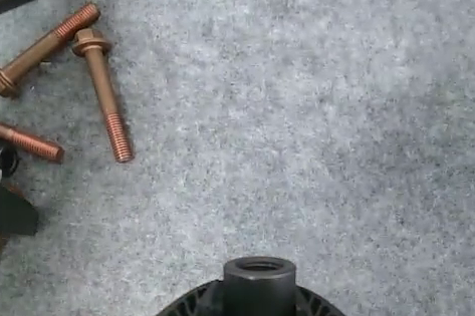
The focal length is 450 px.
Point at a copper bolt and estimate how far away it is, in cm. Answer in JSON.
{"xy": [90, 46], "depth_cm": 25.3}
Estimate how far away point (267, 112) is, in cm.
26.0
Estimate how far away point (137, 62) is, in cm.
26.5
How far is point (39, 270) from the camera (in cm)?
26.3
